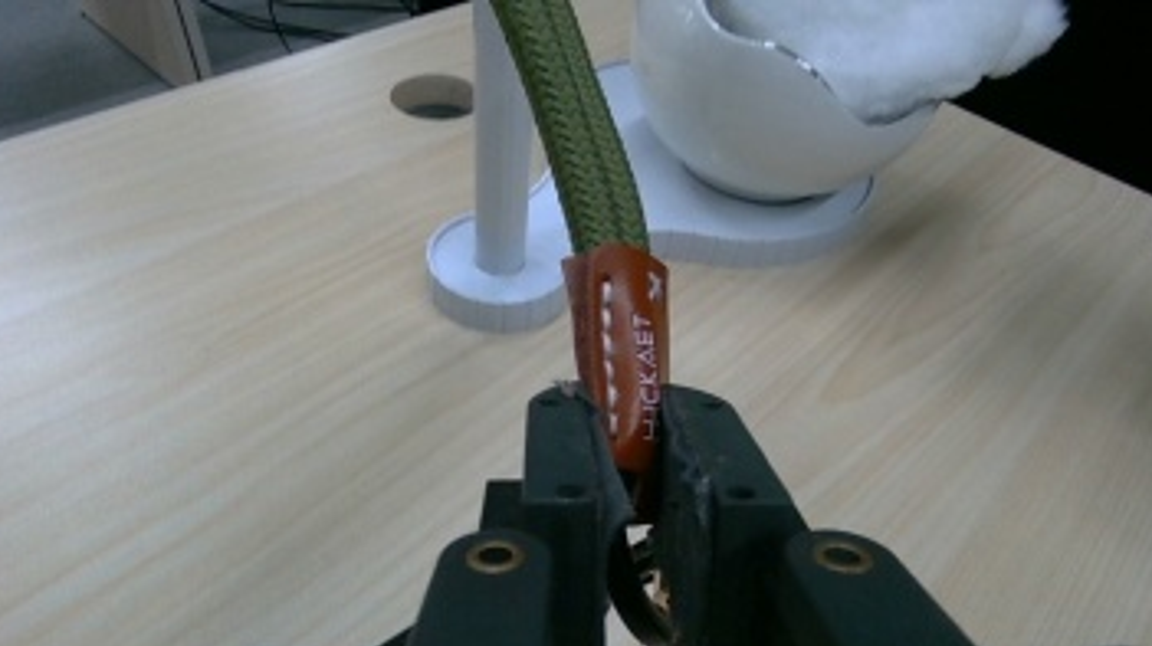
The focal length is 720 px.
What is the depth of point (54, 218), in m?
0.289
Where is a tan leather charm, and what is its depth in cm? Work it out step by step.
Position in the image: (618, 277)
Edges: (613, 244), (626, 470)
Apparent size = √((626 − 613)² + (470 − 244)²) = 226 px
Real size ≈ 2.9 cm
Distance from the camera = focal length × real size ÷ apparent size = 720 × 2.9 ÷ 226 = 9.2 cm
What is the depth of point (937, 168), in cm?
38.2
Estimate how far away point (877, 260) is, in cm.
32.6
